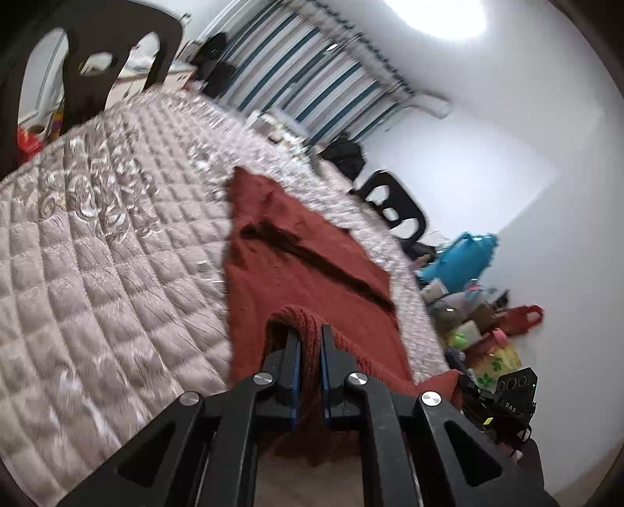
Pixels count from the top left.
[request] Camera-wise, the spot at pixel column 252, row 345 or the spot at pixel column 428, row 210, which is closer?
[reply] The spot at pixel column 252, row 345
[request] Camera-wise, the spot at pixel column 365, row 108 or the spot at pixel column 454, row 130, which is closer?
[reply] The spot at pixel column 454, row 130
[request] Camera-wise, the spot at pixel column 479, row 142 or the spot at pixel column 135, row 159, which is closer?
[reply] The spot at pixel column 135, row 159
